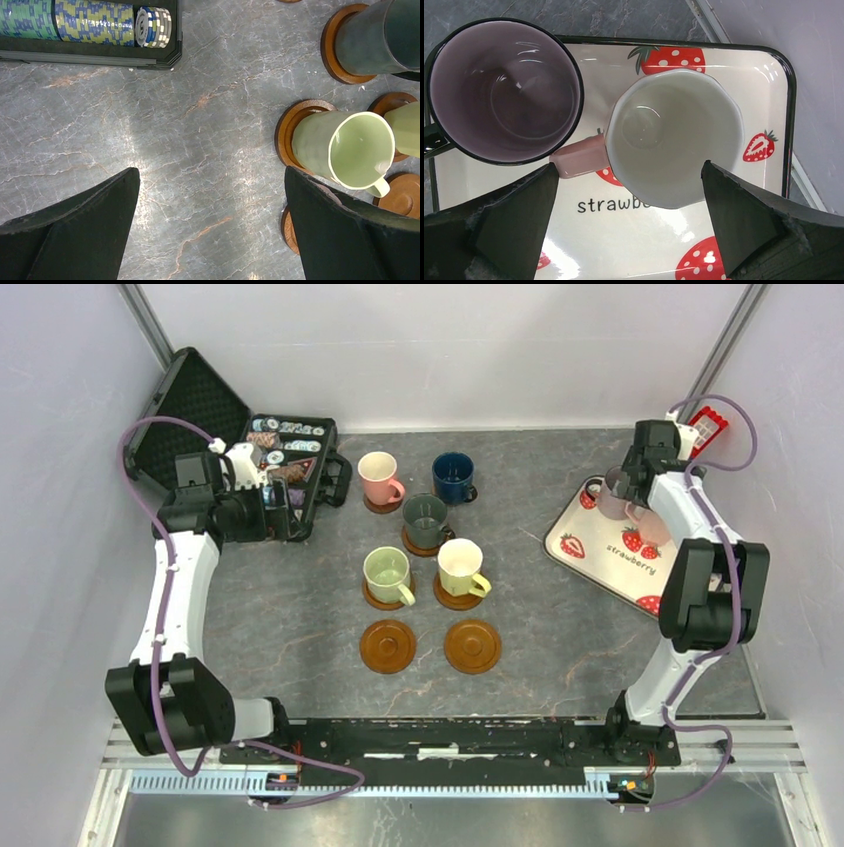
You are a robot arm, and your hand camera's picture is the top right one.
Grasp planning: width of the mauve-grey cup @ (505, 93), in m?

0.087 m

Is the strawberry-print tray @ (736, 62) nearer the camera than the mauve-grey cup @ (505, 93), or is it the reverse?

The mauve-grey cup

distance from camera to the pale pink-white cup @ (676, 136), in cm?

20.5 cm

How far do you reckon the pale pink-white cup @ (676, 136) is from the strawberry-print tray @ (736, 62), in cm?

12.1 cm

